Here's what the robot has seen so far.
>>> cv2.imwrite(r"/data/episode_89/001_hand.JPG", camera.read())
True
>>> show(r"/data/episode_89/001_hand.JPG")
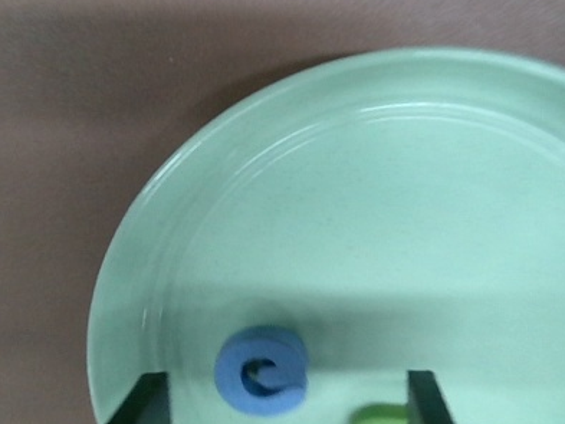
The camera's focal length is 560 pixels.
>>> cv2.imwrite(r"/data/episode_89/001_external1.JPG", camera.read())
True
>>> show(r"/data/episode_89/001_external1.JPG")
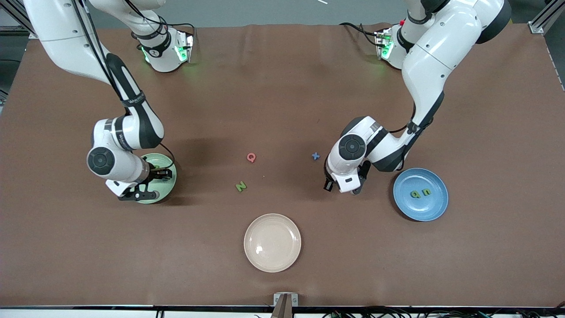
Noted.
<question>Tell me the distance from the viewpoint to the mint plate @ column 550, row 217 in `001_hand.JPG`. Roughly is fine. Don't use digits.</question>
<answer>seven inches</answer>
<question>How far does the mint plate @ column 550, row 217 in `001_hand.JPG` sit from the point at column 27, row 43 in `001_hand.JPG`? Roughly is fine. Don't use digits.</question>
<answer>seven inches</answer>
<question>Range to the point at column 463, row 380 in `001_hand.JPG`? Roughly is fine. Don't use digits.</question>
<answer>eight inches</answer>
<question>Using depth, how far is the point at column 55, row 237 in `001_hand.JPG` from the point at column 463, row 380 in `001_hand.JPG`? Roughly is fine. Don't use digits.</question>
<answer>six inches</answer>
